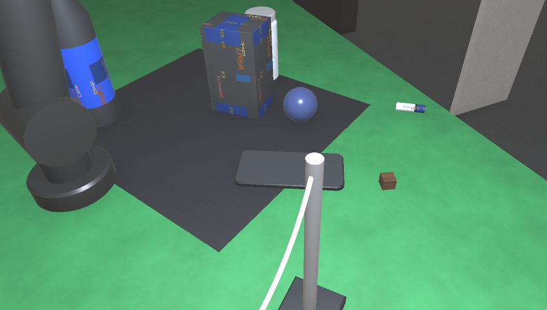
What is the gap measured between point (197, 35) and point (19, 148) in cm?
50.8

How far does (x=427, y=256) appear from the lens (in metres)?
0.485

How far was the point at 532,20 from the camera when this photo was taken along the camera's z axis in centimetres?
171.3

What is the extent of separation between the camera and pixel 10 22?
0.431 m

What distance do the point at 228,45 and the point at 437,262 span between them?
0.439 m

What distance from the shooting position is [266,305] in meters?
0.274

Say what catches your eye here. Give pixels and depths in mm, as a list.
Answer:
- cube (387,181): 562 mm
- battery (410,107): 715 mm
- ball (300,104): 671 mm
- phone (286,170): 601 mm

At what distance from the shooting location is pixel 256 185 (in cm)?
58.4

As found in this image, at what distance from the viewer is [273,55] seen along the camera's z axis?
785 mm

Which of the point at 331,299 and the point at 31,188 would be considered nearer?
the point at 331,299

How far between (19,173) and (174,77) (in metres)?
0.351

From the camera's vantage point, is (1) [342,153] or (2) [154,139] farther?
(2) [154,139]

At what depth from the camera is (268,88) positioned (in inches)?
28.70

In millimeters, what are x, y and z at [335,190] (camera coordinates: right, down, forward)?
(88, 50, 573)

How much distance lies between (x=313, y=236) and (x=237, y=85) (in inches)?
16.26

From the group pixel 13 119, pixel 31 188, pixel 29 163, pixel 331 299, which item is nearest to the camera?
pixel 331 299

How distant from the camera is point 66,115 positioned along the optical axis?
19.61 inches

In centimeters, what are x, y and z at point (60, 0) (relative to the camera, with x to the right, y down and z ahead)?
(-31.5, -22.8, 59.6)
